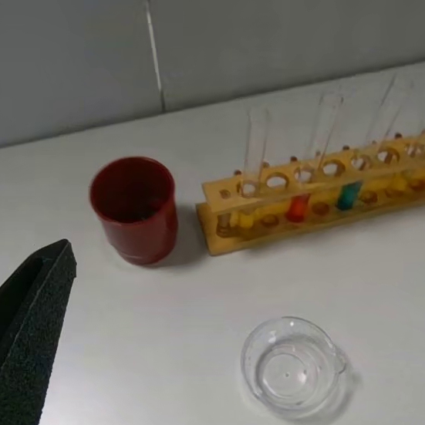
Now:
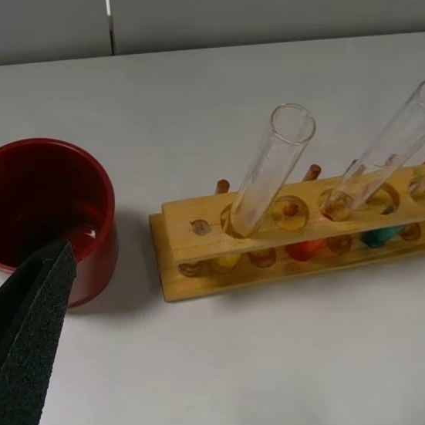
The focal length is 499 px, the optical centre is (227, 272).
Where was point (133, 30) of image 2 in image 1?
[176, 95]
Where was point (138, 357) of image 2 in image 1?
[196, 289]
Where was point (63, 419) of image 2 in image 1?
[152, 328]
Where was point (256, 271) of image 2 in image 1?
[267, 231]
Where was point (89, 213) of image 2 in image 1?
[158, 204]
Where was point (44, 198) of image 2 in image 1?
[132, 196]
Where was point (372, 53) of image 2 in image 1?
[339, 89]
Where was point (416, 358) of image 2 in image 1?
[381, 278]
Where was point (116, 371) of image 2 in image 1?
[182, 298]
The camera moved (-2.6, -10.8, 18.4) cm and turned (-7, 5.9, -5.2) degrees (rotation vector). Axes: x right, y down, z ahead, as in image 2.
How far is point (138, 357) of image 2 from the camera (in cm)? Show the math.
Same point in image 1: (196, 289)
Lens distortion: small
Without the rotation = (196, 289) rotated by (7, -5.9, 5.2) degrees = (145, 222)
Parallax in y = 222 - 357 = -135 px
Pixels from centre = 222 - 272 = -50 px
Depth = (focal length * move down - pixels from centre * move ahead) / parallax = (499 * (-10.8) - (-50) * 18.4) / (-135) = (-5389.2 - (-920)) / (-135) = -4469.2 / (-135) = 33.1 cm
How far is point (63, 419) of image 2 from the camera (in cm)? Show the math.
Same point in image 1: (152, 328)
Lens distortion: small
Without the rotation = (152, 328) rotated by (7, -5.9, 5.2) degrees = (97, 258)
Parallax in y = 258 - 419 = -161 px
Pixels from centre = 258 - 272 = -14 px
Depth = (focal length * move down - pixels from centre * move ahead) / parallax = (499 * (-10.8) - (-14) * 18.4) / (-161) = (-5389.2 - (-257.6)) / (-161) = -5131.6 / (-161) = 31.9 cm
